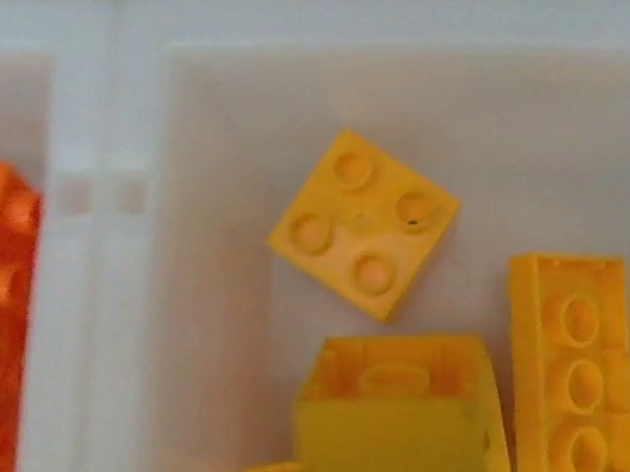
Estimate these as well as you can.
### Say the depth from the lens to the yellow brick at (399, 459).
Estimated at 12.1 centimetres.

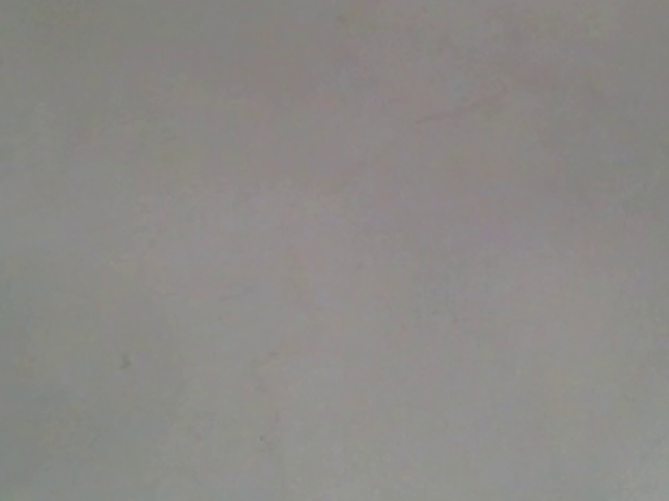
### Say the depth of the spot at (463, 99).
Estimated at 29.8 centimetres.

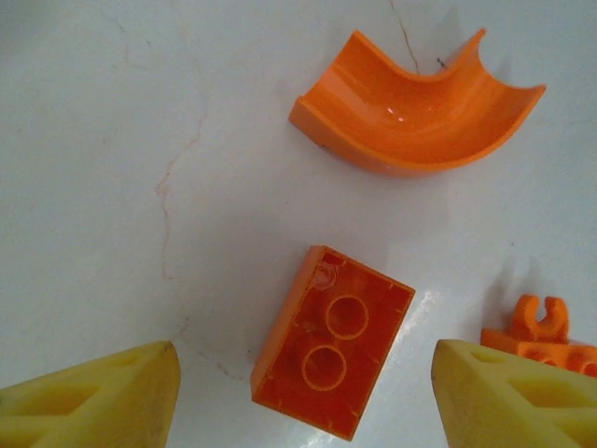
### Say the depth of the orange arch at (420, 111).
Estimated at 12.5 centimetres.

